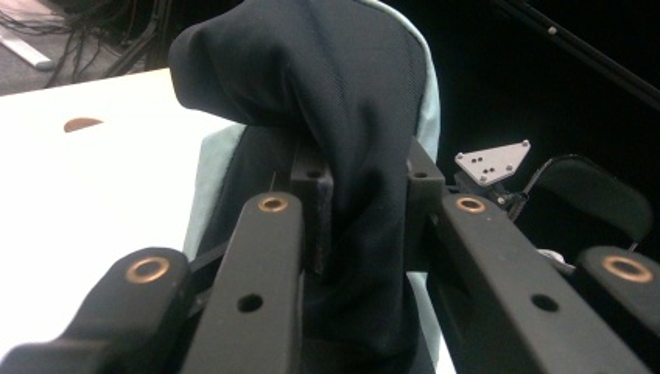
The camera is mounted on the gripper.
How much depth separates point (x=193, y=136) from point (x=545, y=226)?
About 81.2 cm.
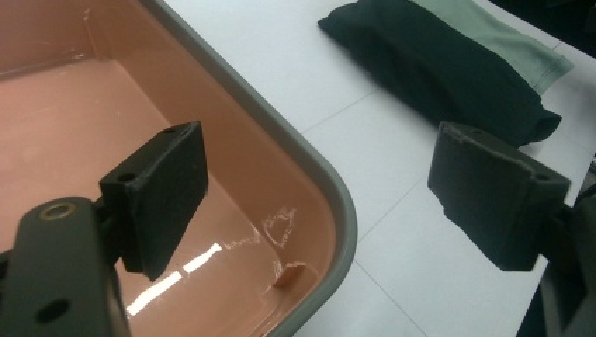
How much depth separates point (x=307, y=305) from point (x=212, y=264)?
About 7.4 cm.
